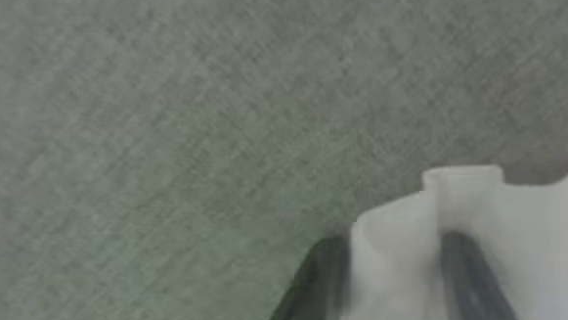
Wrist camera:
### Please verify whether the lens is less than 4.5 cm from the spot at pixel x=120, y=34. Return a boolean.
False

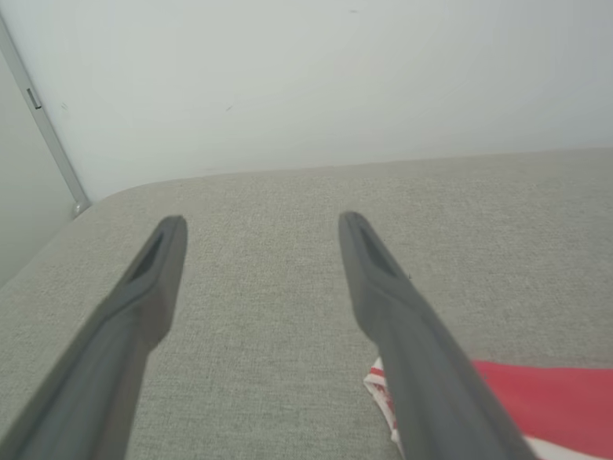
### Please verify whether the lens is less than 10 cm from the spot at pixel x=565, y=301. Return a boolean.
False

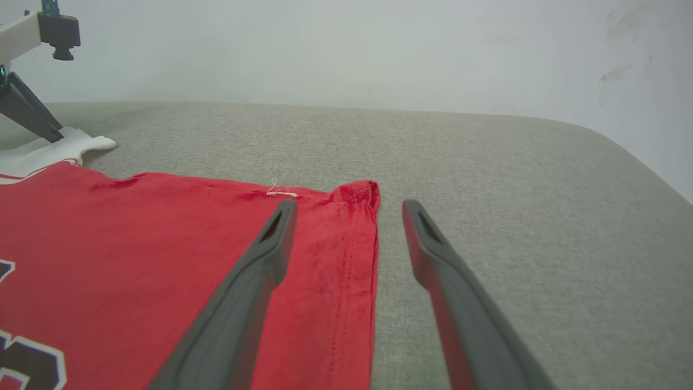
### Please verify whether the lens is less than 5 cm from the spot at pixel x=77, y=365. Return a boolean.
False

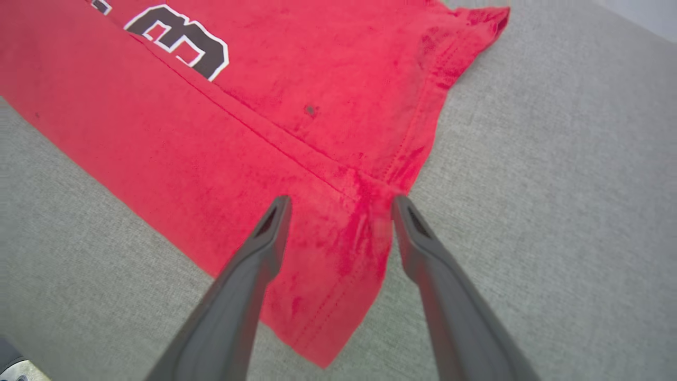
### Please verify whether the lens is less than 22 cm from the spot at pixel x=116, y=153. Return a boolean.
True

